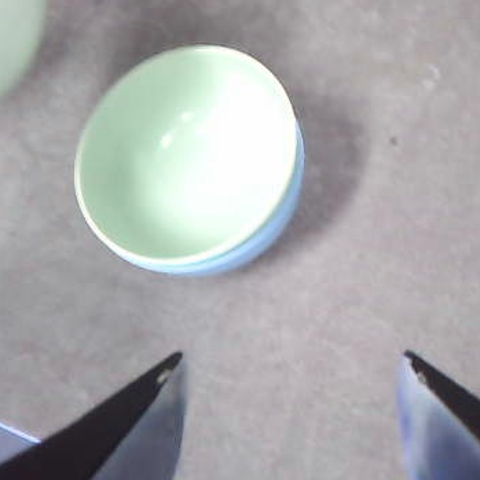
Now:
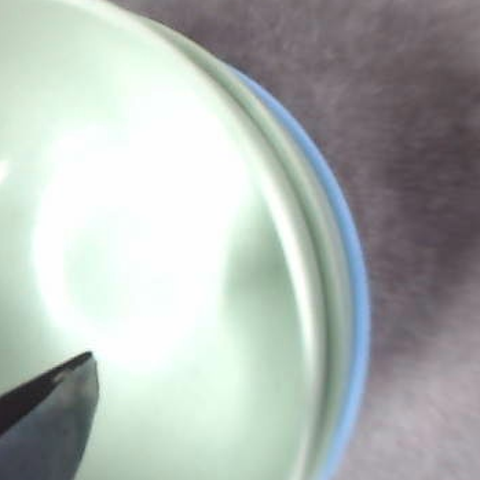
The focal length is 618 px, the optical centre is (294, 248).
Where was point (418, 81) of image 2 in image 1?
[334, 124]
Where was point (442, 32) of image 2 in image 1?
[346, 107]
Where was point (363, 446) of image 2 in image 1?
[285, 276]
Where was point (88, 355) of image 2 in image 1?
on the gripper
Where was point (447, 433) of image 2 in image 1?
[326, 269]
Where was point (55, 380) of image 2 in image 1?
on the gripper
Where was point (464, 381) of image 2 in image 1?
[337, 246]
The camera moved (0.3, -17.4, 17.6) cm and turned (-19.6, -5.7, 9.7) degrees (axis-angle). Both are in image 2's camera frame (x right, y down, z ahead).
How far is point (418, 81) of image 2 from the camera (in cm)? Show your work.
Same point in image 1: (334, 124)
Lens distortion: small
Corrected for the turn = (334, 124) rotated by (19.6, 5.7, -9.7) degrees = (362, -136)
Disparity in y = -136 - 81 = -217 px
Pixels from centre = -136 - 248 = -384 px
Depth = (focal length × move down - pixels from centre × move ahead) / disparity = (618 × (-17.4) - (-384) × 17.6) / (-217) = (-10753.2 - (-6758.4)) / (-217) = -3994.8 / (-217) = 18.4 cm
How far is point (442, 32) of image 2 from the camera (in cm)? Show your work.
Same point in image 1: (346, 107)
Lens distortion: small
Corrected for the turn = (346, 107) rotated by (19.6, 5.7, -9.7) degrees = (373, -162)
Disparity in y = -162 - 32 = -194 px
Pixels from centre = -162 - 248 = -410 px
Depth = (focal length × move down - pixels from centre × move ahead) / disparity = (618 × (-17.4) - (-410) × 17.6) / (-194) = (-10753.2 - (-7216)) / (-194) = -3537.2 / (-194) = 18.2 cm
